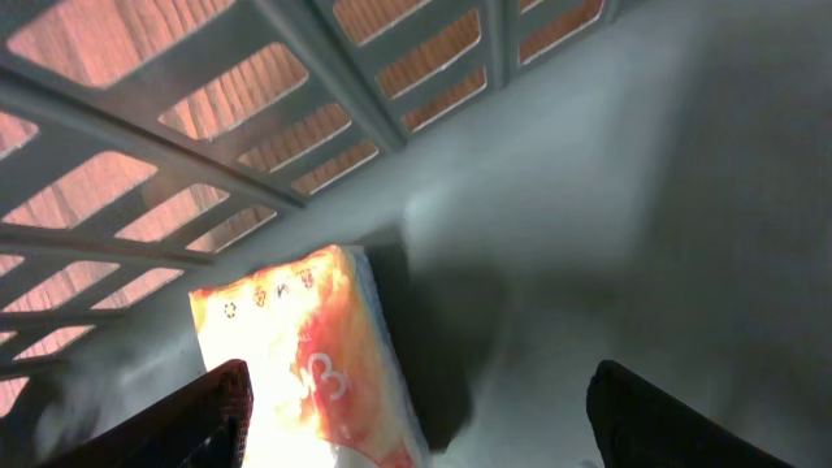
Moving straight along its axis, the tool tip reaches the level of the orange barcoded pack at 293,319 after 2 cm.
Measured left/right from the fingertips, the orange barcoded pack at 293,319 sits 3 cm to the left.
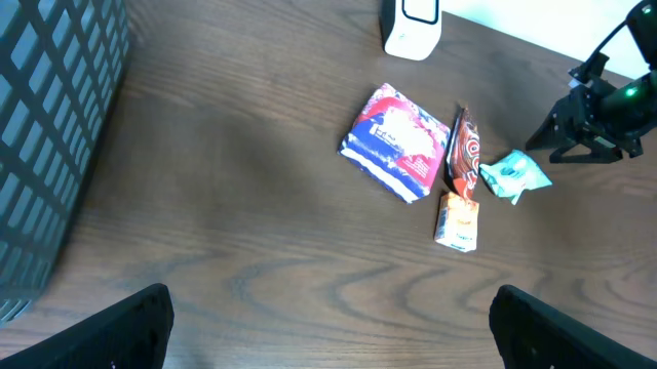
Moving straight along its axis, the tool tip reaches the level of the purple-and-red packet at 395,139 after 36 cm.
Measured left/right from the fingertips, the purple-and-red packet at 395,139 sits 9 cm to the right.
